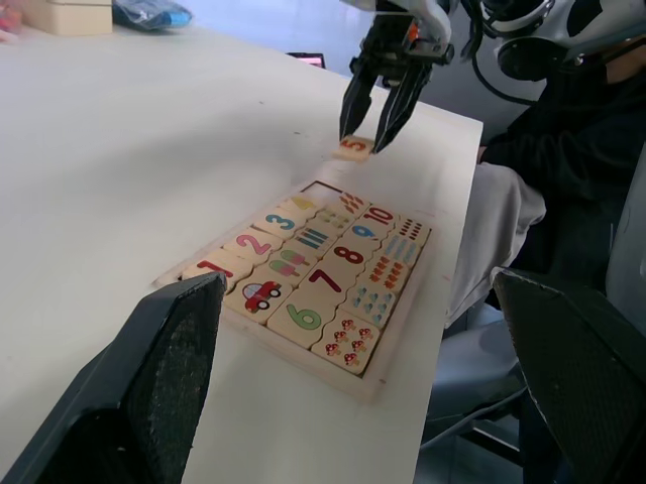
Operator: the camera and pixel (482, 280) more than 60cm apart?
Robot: yes
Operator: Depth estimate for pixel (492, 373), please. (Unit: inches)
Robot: roughly 16.6in
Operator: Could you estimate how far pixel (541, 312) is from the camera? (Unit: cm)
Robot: roughly 8.3cm
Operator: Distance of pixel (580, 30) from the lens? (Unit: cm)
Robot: roughly 34.8cm
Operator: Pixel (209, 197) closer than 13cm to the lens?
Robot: no
